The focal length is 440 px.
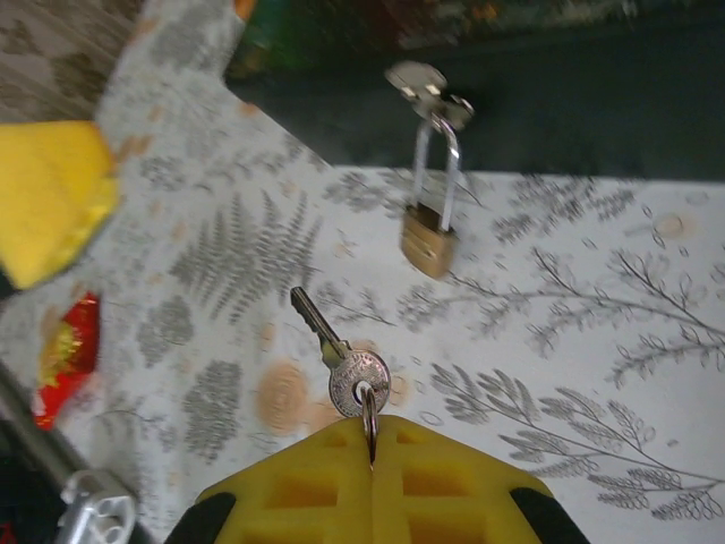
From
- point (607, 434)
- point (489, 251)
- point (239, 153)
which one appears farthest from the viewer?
point (239, 153)

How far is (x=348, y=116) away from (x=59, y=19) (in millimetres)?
638

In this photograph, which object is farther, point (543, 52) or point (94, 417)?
point (94, 417)

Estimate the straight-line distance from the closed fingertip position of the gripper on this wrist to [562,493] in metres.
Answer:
0.106

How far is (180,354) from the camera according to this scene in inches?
12.41

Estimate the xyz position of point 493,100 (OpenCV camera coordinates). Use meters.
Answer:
(0.046, -0.061, 0.158)

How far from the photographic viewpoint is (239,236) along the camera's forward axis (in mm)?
319

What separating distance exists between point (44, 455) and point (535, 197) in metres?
0.444

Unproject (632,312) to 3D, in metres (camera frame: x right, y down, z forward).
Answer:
(0.100, 0.015, 0.165)

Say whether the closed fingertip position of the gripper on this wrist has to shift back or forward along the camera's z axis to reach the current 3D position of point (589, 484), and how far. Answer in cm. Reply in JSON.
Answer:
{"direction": "forward", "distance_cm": 6.2}

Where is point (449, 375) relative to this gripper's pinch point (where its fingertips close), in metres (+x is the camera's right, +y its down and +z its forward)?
(0.036, 0.011, 0.104)

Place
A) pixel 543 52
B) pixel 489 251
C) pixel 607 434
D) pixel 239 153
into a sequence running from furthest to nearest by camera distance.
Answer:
pixel 239 153 → pixel 489 251 → pixel 607 434 → pixel 543 52

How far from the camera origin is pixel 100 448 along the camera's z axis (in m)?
0.336

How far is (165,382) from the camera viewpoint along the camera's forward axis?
315mm

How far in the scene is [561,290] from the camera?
0.597 ft

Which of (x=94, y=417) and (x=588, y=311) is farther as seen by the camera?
(x=94, y=417)

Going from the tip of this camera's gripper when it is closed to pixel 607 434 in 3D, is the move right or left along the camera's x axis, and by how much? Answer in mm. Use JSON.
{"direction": "right", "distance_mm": 86}

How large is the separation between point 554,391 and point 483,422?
32 millimetres

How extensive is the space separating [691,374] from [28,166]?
0.226 meters

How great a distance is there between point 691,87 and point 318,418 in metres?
0.203

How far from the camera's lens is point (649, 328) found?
160mm

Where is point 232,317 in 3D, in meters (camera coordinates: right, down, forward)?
(-0.089, 0.031, 0.294)

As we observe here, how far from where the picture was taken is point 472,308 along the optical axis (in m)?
0.201

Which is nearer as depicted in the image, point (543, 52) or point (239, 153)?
point (543, 52)

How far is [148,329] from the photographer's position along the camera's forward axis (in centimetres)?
35.0

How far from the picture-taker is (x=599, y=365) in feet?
0.543

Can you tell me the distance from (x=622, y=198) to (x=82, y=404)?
42.2cm
